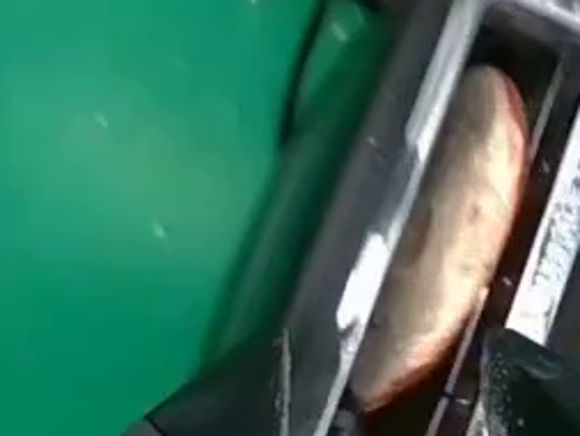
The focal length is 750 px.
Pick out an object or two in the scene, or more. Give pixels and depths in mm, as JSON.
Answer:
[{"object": "round toast", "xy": [441, 237], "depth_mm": 174}]

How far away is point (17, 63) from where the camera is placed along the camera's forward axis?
324mm

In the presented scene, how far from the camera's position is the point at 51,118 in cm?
32.3

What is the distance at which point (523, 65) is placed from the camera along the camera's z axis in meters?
0.184

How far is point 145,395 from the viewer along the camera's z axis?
0.313m

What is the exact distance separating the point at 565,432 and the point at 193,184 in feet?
0.864

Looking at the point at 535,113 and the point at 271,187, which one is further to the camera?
the point at 271,187

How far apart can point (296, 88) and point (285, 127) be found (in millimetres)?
18

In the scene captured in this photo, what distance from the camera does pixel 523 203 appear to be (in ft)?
0.591

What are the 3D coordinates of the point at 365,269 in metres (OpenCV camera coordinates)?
(0.018, 0.012, 0.171)

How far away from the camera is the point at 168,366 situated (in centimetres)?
31.6

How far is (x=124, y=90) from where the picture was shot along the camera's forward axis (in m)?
0.328

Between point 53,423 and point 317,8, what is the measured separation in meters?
0.213

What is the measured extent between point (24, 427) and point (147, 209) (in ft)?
0.336

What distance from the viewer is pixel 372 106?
0.176 metres

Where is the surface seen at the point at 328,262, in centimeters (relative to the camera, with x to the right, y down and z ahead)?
(0.9, 1.0, 17.0)

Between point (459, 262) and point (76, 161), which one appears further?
point (76, 161)
